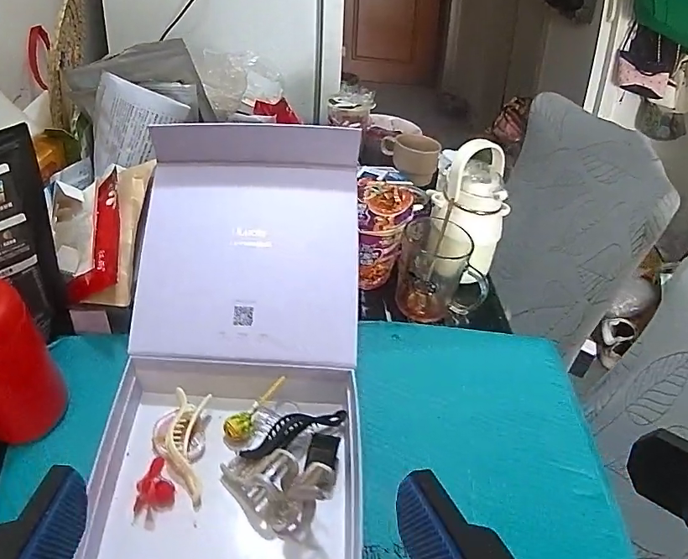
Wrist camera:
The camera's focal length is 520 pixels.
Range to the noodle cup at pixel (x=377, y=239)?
62.5 centimetres
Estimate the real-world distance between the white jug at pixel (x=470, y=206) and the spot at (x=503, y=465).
31.8 centimetres
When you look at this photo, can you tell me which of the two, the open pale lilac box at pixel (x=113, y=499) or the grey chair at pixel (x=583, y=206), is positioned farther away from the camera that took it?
the grey chair
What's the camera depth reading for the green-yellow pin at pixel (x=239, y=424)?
45.9 centimetres
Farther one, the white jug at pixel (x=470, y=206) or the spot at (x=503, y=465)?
the white jug at pixel (x=470, y=206)
